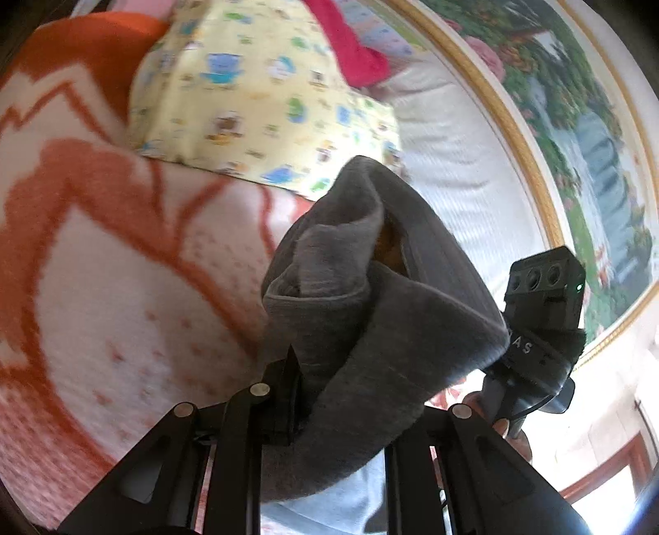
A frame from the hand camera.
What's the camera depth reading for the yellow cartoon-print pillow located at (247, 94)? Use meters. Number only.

0.145

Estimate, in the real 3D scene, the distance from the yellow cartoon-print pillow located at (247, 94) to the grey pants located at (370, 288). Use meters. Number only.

0.166

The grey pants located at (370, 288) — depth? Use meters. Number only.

0.088

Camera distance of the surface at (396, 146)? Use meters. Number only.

0.478

